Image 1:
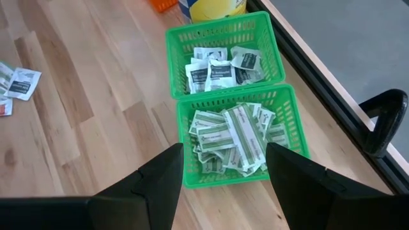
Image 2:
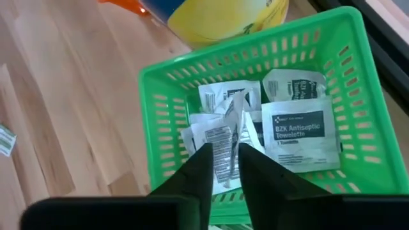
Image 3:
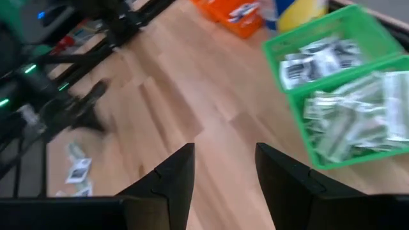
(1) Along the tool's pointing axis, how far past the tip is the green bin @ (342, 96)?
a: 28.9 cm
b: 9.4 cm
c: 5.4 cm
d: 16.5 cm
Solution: d: 16.5 cm
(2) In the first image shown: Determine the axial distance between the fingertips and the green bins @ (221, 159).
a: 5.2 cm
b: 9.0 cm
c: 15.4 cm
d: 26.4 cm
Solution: c: 15.4 cm
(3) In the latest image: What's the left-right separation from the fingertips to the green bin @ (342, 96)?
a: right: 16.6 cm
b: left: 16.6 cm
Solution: a: right: 16.6 cm
